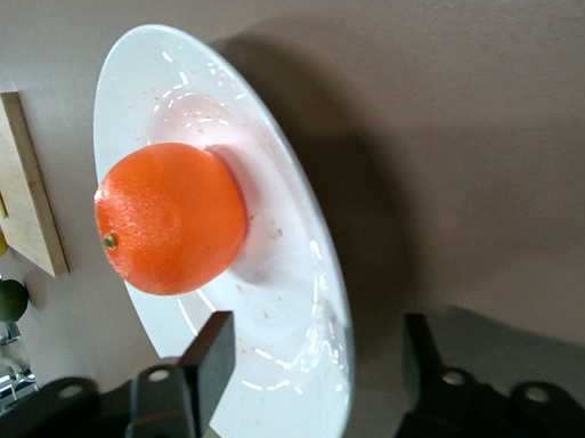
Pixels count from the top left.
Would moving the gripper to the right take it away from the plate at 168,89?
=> Yes
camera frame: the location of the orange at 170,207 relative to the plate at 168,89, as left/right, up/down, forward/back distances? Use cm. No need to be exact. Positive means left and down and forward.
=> [-1, +6, -3]
